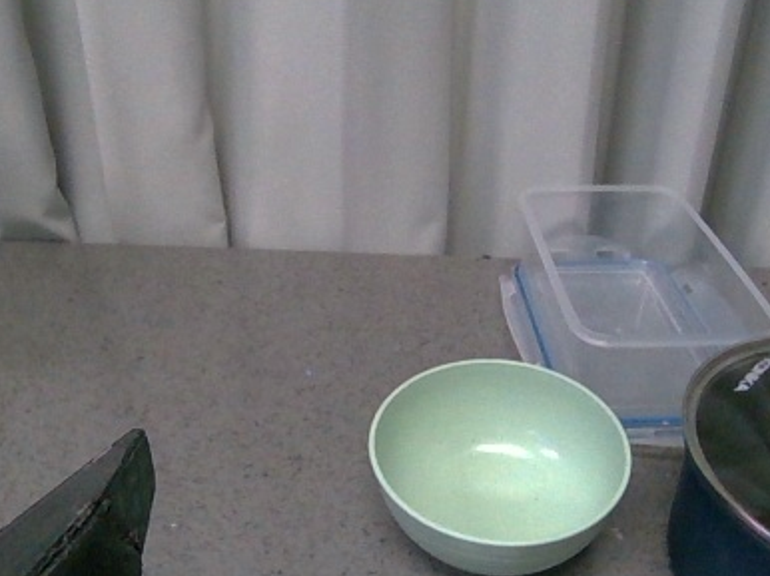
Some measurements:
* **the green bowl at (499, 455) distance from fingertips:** 38.8 cm
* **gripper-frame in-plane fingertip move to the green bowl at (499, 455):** 5.1 cm right; 26.3 cm down
